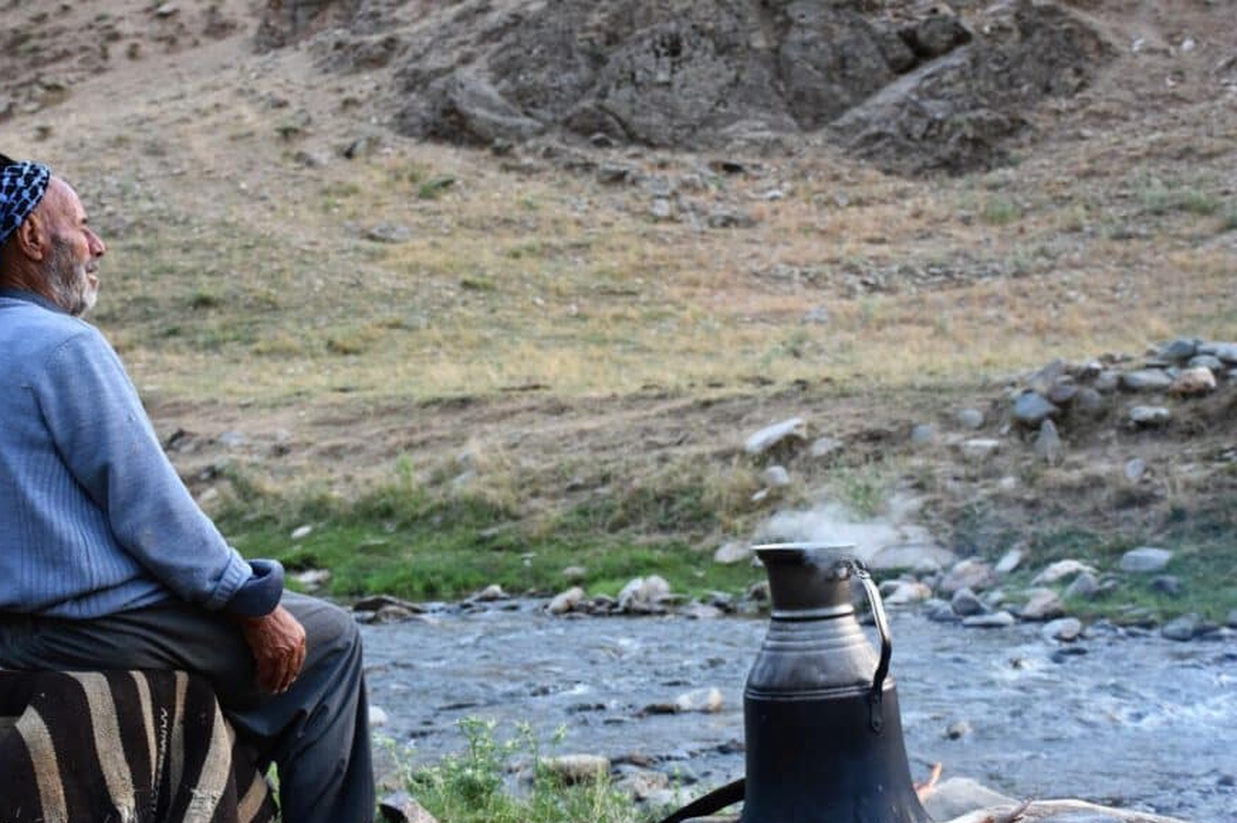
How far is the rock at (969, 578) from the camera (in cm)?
1057.0
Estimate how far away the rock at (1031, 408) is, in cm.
1190.6
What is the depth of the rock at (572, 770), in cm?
643.8
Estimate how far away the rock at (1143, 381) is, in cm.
1174.2
